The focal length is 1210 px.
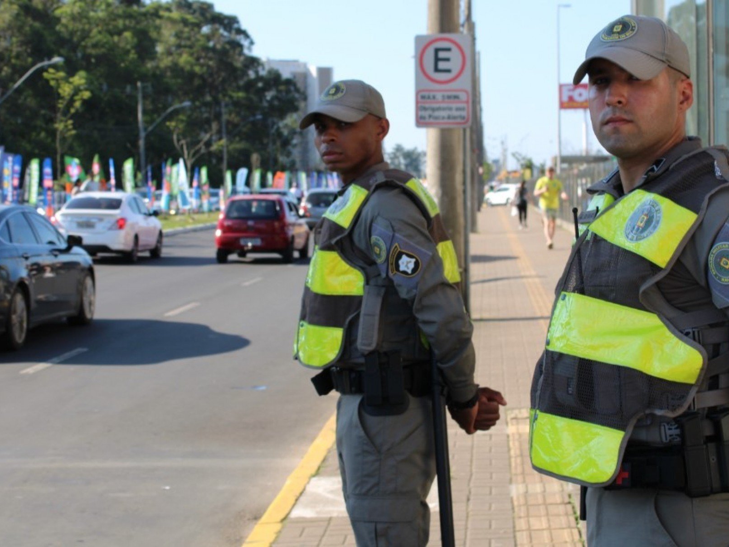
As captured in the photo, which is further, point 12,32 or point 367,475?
point 12,32

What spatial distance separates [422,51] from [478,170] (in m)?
47.8

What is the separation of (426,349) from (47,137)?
71.0 metres

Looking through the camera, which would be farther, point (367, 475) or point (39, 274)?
point (39, 274)

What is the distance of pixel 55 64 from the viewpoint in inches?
2781

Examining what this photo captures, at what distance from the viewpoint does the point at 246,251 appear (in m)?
26.9

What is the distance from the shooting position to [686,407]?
2.66 metres

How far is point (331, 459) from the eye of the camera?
7.51 metres

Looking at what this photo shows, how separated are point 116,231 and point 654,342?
23721mm

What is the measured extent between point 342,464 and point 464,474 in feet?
10.2

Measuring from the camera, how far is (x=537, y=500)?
247 inches

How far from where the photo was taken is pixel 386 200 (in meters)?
3.82

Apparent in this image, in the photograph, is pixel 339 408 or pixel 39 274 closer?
pixel 339 408

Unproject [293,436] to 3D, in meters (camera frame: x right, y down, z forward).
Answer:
(-0.50, 1.15, 8.62)

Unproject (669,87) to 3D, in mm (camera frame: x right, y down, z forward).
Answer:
(720, -438, 2849)

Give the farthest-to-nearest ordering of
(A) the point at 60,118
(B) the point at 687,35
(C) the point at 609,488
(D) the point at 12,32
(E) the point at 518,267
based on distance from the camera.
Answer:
(D) the point at 12,32 > (A) the point at 60,118 > (E) the point at 518,267 > (B) the point at 687,35 > (C) the point at 609,488

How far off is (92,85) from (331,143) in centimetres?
7725

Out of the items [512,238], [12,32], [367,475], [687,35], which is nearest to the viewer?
[367,475]

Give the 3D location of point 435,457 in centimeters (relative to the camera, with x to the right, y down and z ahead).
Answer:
(23, 59, 390)

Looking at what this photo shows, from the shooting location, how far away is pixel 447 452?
385 centimetres

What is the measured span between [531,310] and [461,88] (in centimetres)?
376

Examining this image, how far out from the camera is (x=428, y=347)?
3901 mm

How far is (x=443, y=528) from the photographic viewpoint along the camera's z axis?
389 cm
